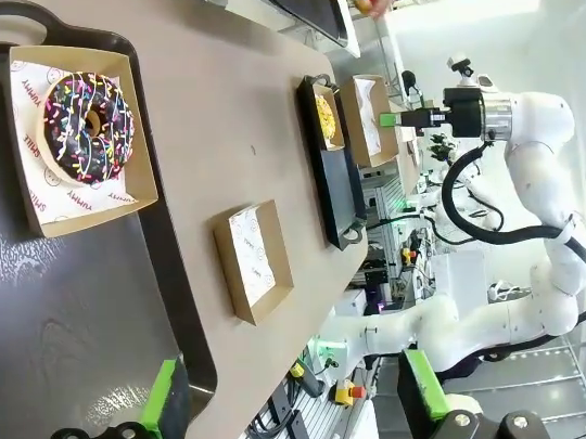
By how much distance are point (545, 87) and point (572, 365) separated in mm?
3085

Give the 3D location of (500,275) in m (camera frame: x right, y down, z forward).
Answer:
(2.187, 0.579, 3.715)

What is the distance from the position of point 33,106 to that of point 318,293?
0.607 meters

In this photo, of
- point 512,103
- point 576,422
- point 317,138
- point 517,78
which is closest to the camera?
point 512,103

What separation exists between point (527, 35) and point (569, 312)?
13.359ft

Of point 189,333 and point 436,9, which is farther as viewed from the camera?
point 436,9

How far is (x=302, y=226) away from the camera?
0.726 m

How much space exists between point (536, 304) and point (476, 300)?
190.6 cm

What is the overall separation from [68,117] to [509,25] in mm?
4557

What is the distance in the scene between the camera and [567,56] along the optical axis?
2928mm

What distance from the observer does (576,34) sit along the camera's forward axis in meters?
2.584

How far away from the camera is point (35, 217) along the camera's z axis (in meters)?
0.231

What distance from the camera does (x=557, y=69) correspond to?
3215 millimetres

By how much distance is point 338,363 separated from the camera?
1064 mm

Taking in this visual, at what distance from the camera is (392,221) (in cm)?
250.6

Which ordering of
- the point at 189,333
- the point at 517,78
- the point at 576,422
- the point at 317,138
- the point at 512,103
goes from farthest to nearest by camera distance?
the point at 517,78 → the point at 576,422 → the point at 317,138 → the point at 512,103 → the point at 189,333

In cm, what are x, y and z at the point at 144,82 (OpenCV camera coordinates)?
(-16.3, -15.2, 39.6)

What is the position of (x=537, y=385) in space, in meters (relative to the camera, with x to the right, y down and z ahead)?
(2.465, 1.652, 3.167)

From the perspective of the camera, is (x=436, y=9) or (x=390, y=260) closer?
(x=390, y=260)

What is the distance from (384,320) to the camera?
1.040m

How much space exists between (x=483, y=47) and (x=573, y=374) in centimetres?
364.8

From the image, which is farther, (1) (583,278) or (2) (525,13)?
(2) (525,13)

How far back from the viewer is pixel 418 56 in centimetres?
406.8
